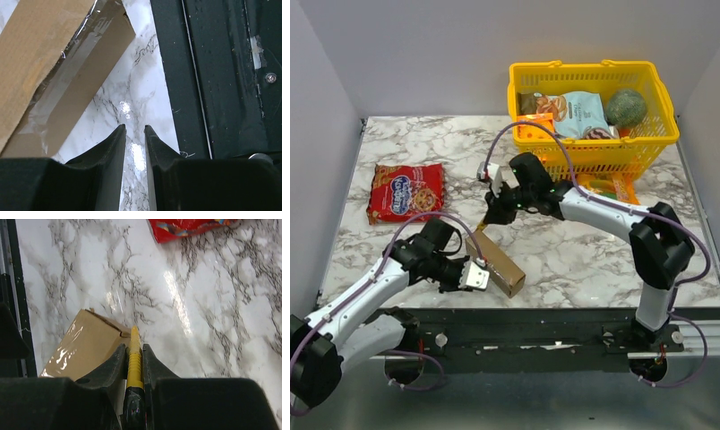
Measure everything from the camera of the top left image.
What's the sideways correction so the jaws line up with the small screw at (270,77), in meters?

right: 0.151

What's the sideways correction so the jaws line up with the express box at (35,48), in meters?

left: 0.063

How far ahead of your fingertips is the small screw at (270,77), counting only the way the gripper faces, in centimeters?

6.7

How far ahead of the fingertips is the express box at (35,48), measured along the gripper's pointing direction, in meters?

0.019

